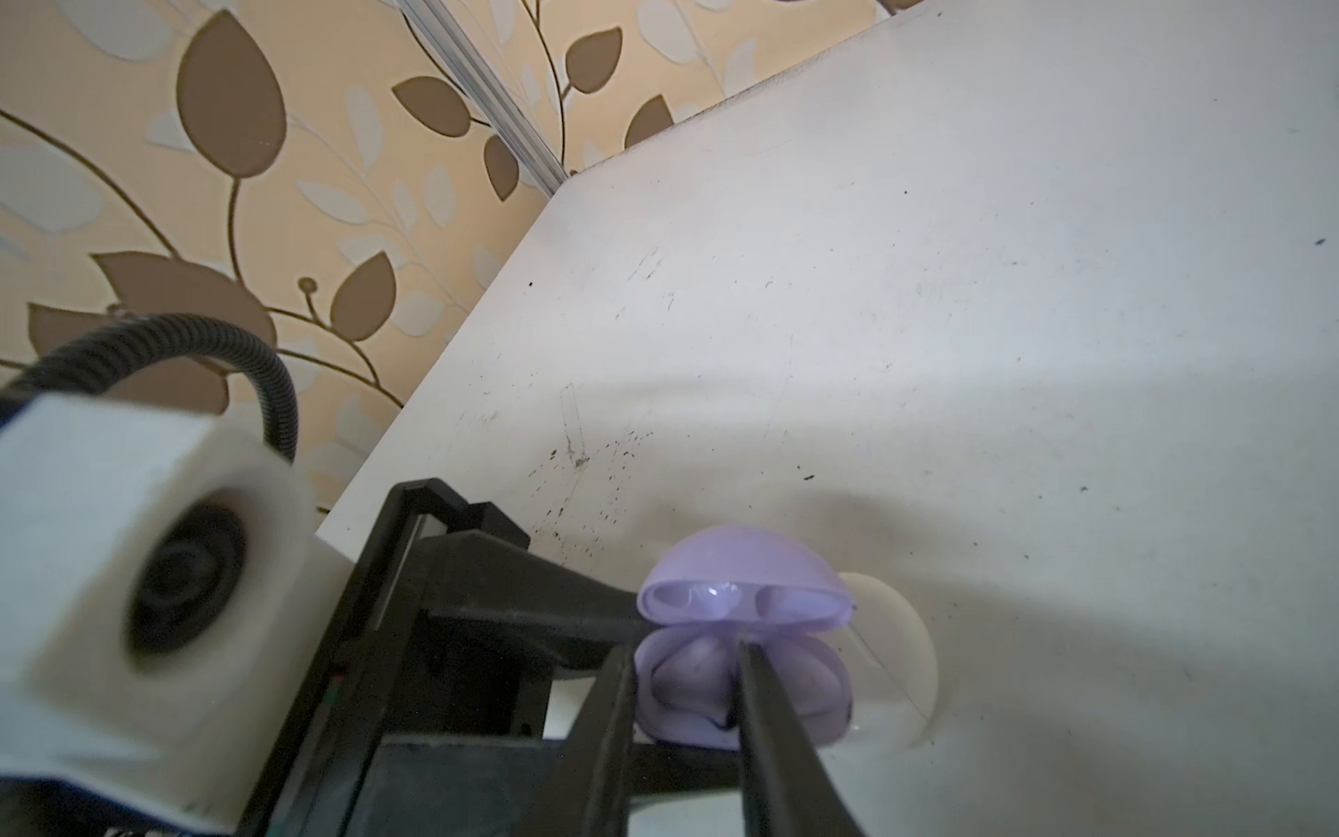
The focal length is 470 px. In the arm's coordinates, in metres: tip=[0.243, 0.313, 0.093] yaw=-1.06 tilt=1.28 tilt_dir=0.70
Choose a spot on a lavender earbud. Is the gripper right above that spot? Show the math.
Lavender earbud: pixel (688, 671)
Spot straight below the gripper: (709, 691)
Error right in the image ≈ -0.003 m
Error up in the image ≈ 0.004 m
Image right, in the arm's axes = (cos(yaw), sin(yaw)) = (cos(-1.06), sin(-1.06)) = (0.489, -0.872)
Image up, in the arm's axes = (-sin(yaw), cos(yaw)) = (0.872, 0.489)
Move = error right × image right + error up × image up = -0.003 × (0.489, -0.872) + 0.004 × (0.872, 0.489) = (0.002, 0.005) m
New position = tip + move = (0.243, 0.313) + (0.002, 0.005) = (0.245, 0.318) m
Distance to move = √(0.002² + 0.005²) = 0.005 m
Lined up (within 0.02 m)? 0.005 < 0.02, so yes
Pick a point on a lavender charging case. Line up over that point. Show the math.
Lavender charging case: pixel (803, 688)
Spot straight below the gripper: (709, 691)
Error right in the image ≈ 0.018 m
Error up in the image ≈ 0.001 m
Image right, in the arm's axes = (cos(yaw), sin(yaw)) = (cos(-1.06), sin(-1.06)) = (0.489, -0.872)
Image up, in the arm's axes = (-sin(yaw), cos(yaw)) = (0.872, 0.489)
Move = error right × image right + error up × image up = 0.018 × (0.489, -0.872) + 0.001 × (0.872, 0.489) = (0.010, -0.015) m
New position = tip + move = (0.243, 0.313) + (0.010, -0.015) = (0.253, 0.298) m
Distance to move = √(0.010² + (-0.015)²) = 0.018 m
Lined up before moving (within 0.02 m)? 0.018 < 0.02, so yes
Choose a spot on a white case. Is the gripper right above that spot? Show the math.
White case: pixel (897, 653)
Spot straight below the gripper: (709, 691)
Error right in the image ≈ 0.029 m
Error up in the image ≈ 0.024 m
Image right, in the arm's axes = (cos(yaw), sin(yaw)) = (cos(-1.06), sin(-1.06)) = (0.489, -0.872)
Image up, in the arm's axes = (-sin(yaw), cos(yaw)) = (0.872, 0.489)
Move = error right × image right + error up × image up = 0.029 × (0.489, -0.872) + 0.024 × (0.872, 0.489) = (0.035, -0.014) m
New position = tip + move = (0.243, 0.313) + (0.035, -0.014) = (0.278, 0.299) m
Distance to move = √(0.035² + (-0.014)²) = 0.038 m
Lined up (within 0.02 m)? 0.038 ≥ 0.02, so no
